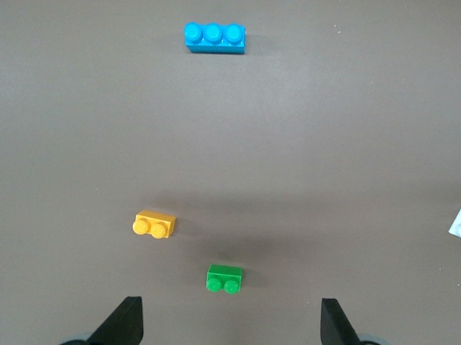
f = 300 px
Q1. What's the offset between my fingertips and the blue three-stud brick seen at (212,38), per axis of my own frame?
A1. left 5.1 cm; up 26.8 cm; forward 32.1 cm

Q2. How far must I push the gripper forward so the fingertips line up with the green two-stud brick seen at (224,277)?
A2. about 37.6 cm

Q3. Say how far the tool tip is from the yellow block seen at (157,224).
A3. about 38.9 cm

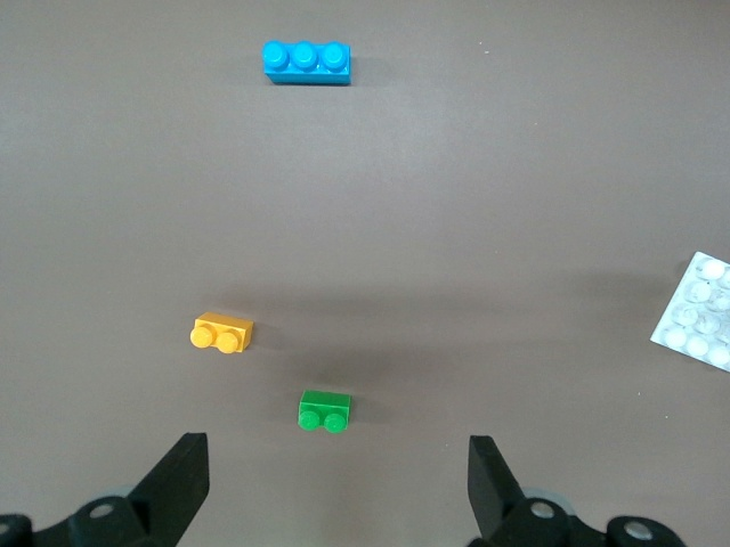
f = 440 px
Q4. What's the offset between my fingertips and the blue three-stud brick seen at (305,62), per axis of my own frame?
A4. left 5.7 cm; up 26.3 cm; forward 32.4 cm

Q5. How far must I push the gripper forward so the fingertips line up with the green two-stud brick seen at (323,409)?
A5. about 37.6 cm

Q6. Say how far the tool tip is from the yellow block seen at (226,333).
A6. about 39.2 cm

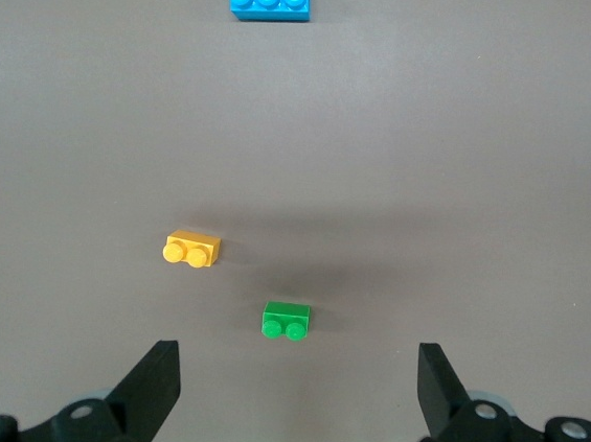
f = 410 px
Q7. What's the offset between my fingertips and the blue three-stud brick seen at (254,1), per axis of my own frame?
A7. left 7.5 cm; up 26.6 cm; forward 33.4 cm

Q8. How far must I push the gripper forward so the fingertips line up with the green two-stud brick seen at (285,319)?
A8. about 37.5 cm

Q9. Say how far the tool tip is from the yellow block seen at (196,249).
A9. about 38.9 cm

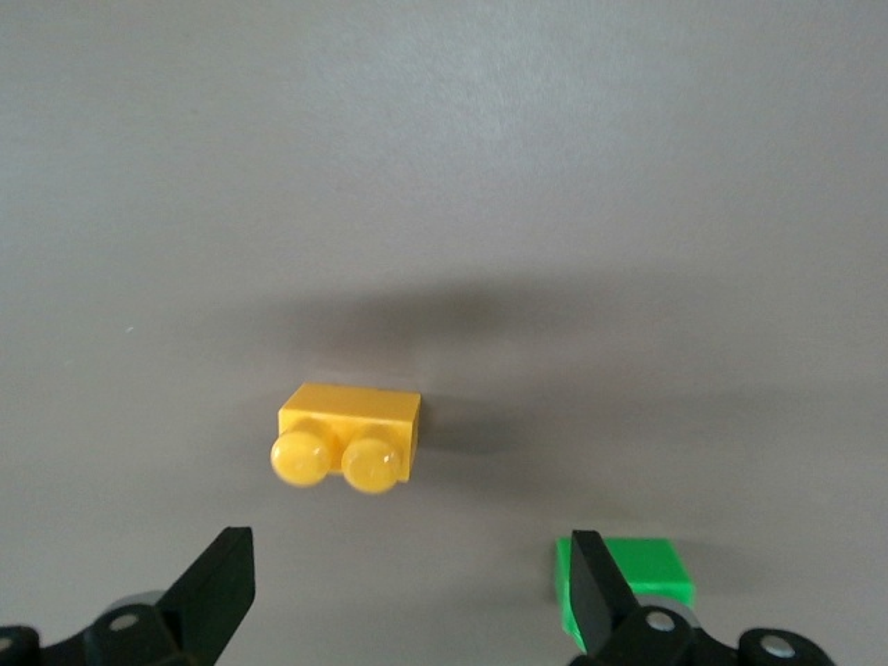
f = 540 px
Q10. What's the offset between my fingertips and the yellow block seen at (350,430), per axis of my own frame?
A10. left 3.4 cm; up 1.4 cm; forward 8.1 cm

